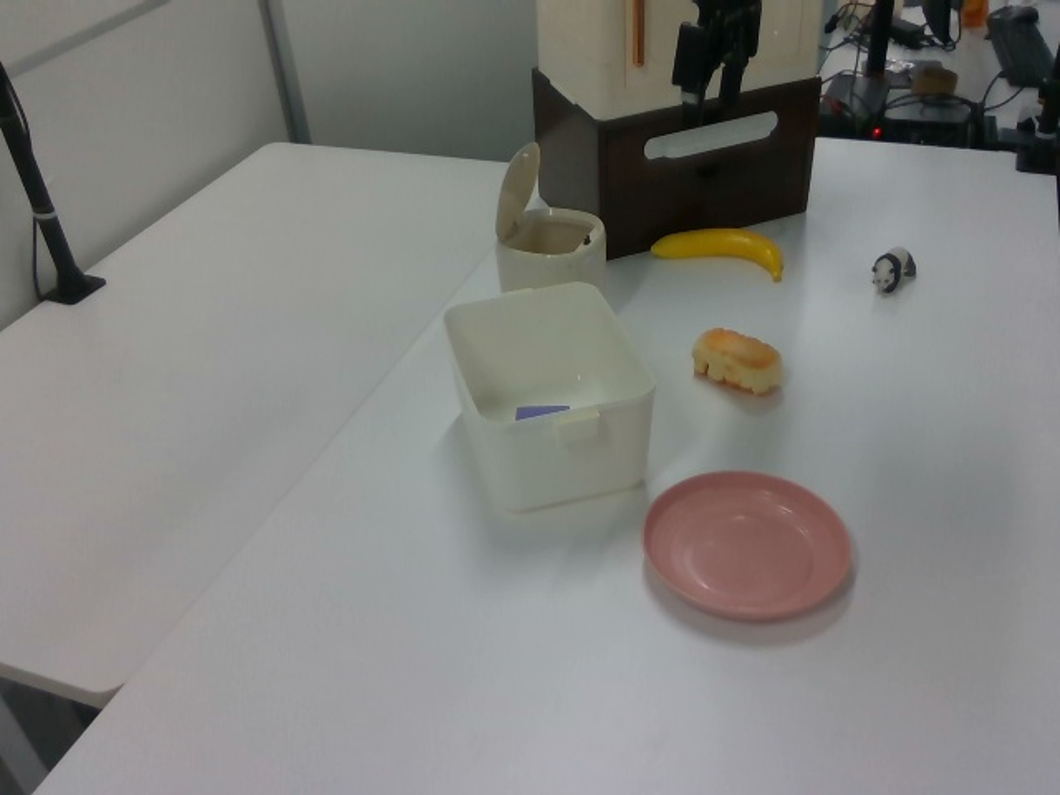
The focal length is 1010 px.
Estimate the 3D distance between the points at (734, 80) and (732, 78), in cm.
0.3
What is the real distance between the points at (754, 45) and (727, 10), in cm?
11.3
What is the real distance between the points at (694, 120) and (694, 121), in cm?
0.2
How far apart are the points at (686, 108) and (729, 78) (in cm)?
10.0
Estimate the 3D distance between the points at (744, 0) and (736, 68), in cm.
11.3
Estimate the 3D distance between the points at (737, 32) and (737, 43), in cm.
1.9
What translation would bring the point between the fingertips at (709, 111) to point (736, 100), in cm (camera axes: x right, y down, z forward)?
3.3, -1.9, 2.3
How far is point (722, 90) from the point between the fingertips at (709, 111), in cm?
4.5
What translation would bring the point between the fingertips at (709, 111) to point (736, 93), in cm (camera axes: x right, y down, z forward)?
3.3, -2.5, 1.9
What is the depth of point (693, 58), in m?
0.995
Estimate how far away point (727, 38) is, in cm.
101.6
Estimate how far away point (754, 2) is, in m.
0.997
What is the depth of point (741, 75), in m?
1.096
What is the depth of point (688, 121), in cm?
104.8
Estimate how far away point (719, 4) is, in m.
0.990
